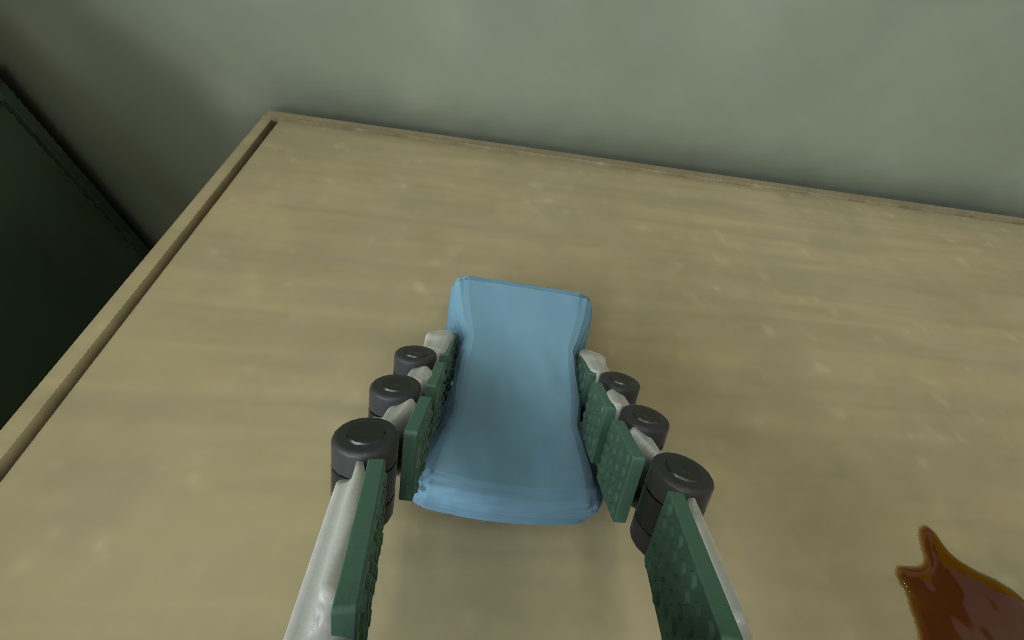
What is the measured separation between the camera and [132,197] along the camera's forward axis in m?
0.400

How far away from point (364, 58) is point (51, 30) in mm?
232

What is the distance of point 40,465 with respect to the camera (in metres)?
0.147

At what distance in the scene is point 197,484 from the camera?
5.93 inches

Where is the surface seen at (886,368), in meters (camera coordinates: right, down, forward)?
(0.244, 0.032, 0.243)

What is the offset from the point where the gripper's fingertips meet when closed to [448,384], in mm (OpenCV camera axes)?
(-26, 0, 2)

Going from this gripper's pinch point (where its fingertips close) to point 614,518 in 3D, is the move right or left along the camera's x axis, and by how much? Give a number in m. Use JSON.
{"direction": "right", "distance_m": 0.027}

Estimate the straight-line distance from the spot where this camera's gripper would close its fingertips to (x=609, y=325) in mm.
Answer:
104

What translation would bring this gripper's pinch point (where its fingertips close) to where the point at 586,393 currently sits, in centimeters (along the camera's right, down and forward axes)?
(2.8, 0.3, -0.4)

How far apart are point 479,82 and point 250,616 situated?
1.163 ft

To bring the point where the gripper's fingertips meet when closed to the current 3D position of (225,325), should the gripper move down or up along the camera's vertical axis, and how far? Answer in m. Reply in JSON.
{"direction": "up", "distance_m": 0.023}

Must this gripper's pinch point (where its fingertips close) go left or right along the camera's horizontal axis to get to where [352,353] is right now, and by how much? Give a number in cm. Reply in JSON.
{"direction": "left", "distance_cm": 8.4}

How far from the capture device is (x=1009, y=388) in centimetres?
24.8

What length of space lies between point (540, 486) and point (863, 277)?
334 millimetres

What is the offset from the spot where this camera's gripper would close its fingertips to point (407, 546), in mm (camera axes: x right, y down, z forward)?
(-43, 65, 1)

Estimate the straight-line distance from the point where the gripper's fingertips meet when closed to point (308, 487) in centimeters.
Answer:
9.7

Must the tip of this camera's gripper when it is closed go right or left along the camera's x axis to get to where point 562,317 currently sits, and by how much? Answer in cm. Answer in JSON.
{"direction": "right", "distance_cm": 2.2}

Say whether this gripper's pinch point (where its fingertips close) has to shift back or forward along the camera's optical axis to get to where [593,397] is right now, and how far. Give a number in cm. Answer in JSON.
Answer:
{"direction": "back", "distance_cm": 1.8}

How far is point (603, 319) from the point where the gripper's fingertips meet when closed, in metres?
0.105

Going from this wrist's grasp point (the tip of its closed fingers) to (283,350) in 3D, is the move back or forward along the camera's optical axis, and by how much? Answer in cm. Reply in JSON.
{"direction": "forward", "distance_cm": 4.2}
